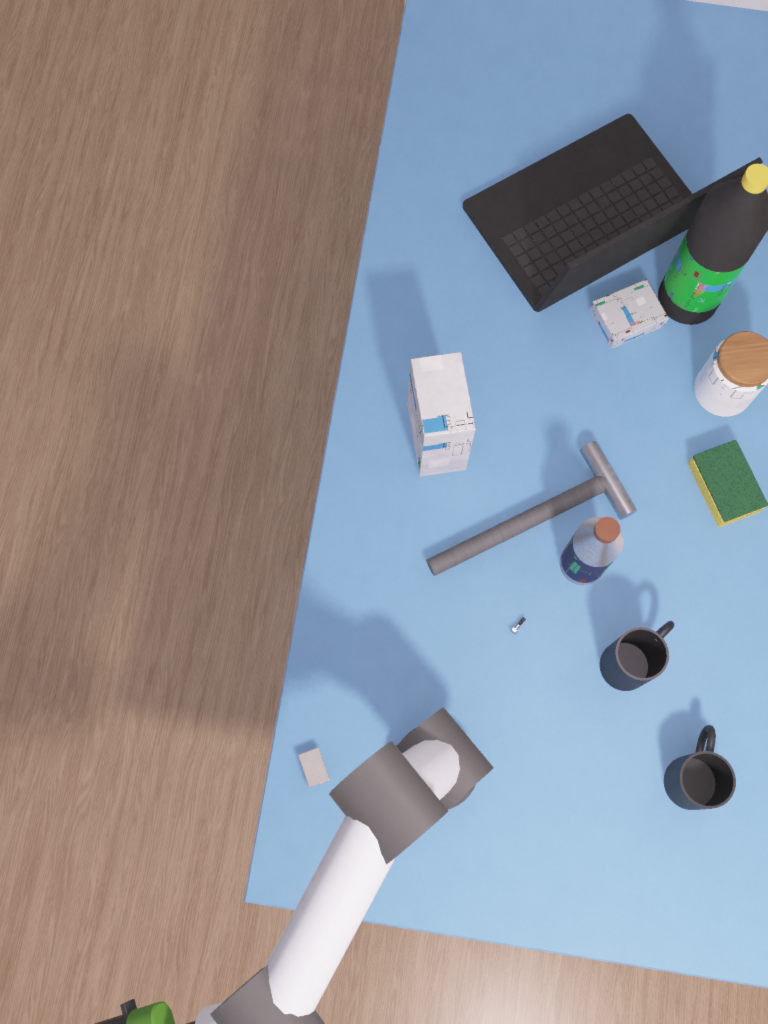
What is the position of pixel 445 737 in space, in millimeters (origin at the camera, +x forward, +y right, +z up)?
(1262, 69, -253)

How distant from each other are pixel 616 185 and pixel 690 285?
0.778ft

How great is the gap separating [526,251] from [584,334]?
149 millimetres

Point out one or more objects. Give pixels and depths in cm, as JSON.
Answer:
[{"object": "bottle", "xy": [591, 550], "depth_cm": 136.9}]

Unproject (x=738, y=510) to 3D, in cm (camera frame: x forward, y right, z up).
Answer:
(149.6, 47.1, 0.2)

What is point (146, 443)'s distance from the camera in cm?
221.0

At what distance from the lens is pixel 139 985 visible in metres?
1.937

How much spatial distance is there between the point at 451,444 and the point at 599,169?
1.750ft

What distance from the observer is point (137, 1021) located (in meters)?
1.147

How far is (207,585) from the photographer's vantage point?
2.132 m

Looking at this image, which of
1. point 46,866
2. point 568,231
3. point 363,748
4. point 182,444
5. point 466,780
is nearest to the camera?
point 466,780

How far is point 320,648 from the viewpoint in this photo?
147.6 centimetres

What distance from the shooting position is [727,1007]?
6.339 ft

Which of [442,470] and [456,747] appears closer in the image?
[456,747]

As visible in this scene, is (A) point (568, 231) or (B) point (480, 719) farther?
(A) point (568, 231)

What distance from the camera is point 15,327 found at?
227.7cm

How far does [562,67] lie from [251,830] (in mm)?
1380

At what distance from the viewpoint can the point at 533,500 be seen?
60.37 inches
